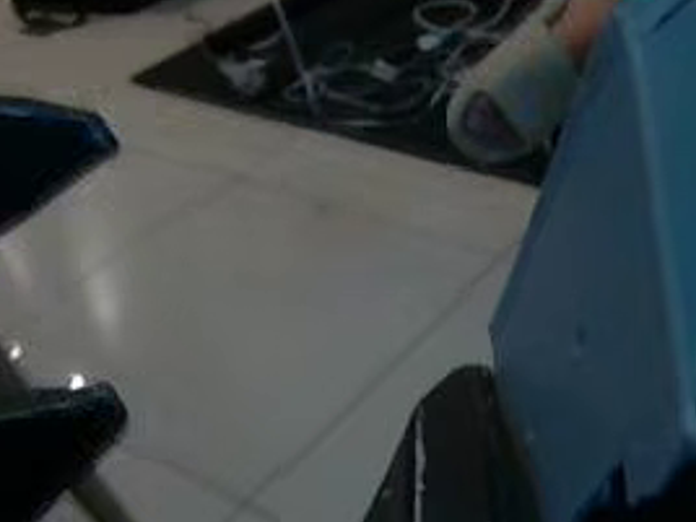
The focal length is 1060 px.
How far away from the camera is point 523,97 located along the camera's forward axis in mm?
1002

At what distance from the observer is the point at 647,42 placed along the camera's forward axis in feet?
0.251

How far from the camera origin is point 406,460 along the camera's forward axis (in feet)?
0.282

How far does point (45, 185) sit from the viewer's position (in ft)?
0.570

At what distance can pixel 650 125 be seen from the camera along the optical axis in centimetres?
6.9

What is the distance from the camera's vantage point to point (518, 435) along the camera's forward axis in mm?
87

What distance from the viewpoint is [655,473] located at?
0.061 m

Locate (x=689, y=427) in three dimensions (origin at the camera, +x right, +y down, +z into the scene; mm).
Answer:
(19, 9, 58)

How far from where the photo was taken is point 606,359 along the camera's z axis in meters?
0.071

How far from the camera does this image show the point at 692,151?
67mm

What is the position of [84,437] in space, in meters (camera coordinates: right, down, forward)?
(-0.031, 0.021, 0.130)

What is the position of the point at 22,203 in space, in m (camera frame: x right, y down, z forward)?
(-0.052, -0.009, 0.175)
